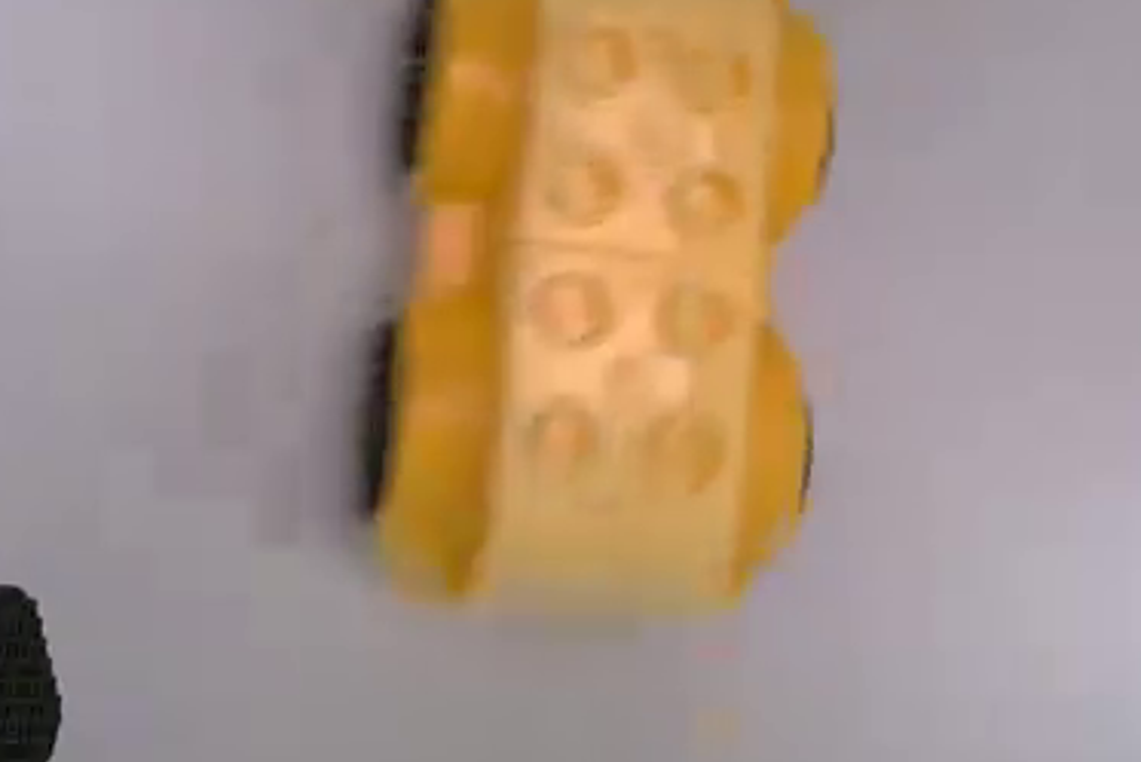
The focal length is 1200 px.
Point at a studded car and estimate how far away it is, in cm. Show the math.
Pixel: (625, 267)
Endpoints: (404, 252), (769, 295)
Apparent span = √((769 - 404)² + (295 - 252)²) = 368 px
True span ≈ 4.9 cm
Distance from the camera = focal length × true span / apparent span = 1200 × 4.9 / 368 = 16.0 cm
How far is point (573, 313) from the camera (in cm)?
14.4
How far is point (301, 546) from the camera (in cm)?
17.1
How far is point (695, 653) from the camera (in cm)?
18.5
